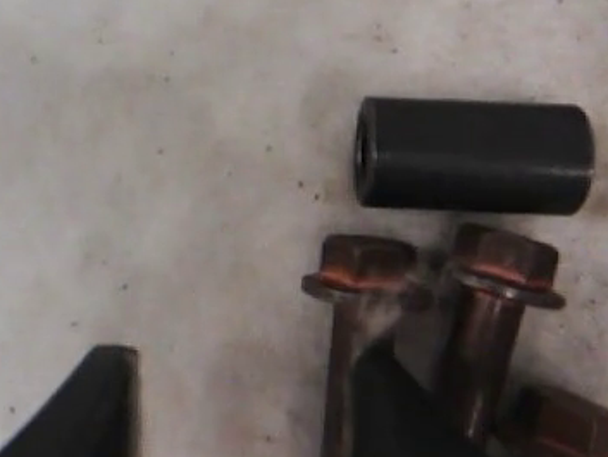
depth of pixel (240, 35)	14.5 centimeters
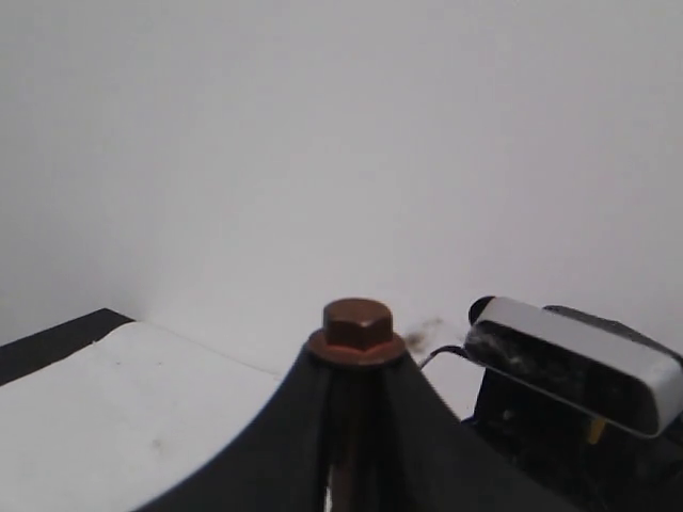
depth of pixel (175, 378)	68.8 centimeters
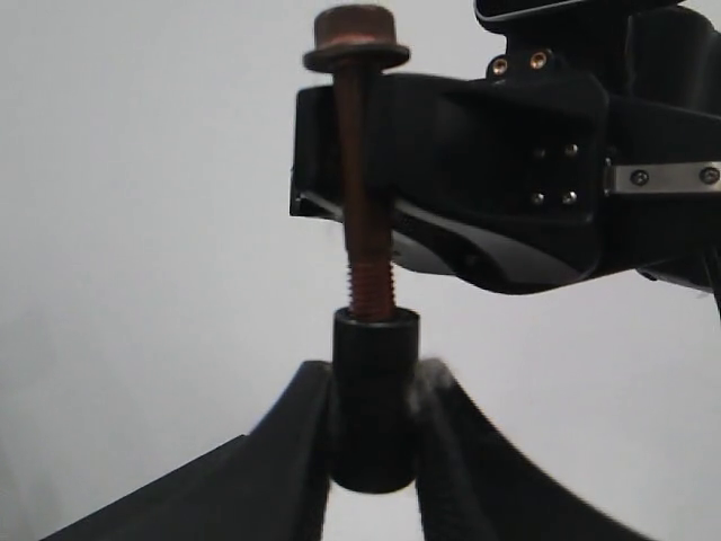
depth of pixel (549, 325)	63.1 centimeters
